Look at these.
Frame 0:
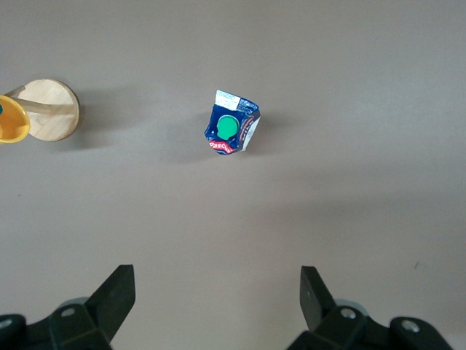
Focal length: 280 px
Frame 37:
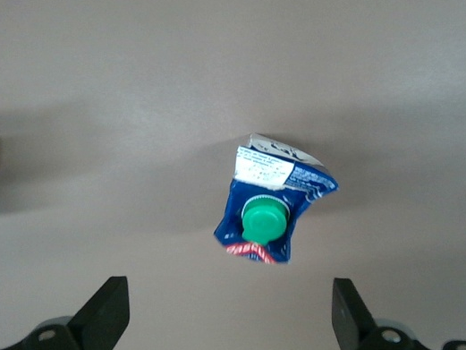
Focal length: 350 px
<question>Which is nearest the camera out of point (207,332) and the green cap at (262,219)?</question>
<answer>green cap at (262,219)</answer>
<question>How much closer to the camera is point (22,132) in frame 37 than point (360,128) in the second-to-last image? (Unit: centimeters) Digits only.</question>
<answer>17.6</answer>
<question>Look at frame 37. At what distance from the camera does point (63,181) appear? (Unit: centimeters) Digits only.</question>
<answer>43.8</answer>
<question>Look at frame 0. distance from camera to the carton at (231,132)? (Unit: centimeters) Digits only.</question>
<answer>43.7</answer>
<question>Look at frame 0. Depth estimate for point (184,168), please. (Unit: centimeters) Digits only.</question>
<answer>62.4</answer>
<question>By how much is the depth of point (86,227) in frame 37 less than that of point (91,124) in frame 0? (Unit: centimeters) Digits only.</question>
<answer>17.2</answer>
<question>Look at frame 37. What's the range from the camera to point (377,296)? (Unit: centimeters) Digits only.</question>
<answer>42.9</answer>
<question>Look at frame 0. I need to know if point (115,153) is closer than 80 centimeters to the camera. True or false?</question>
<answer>True.</answer>
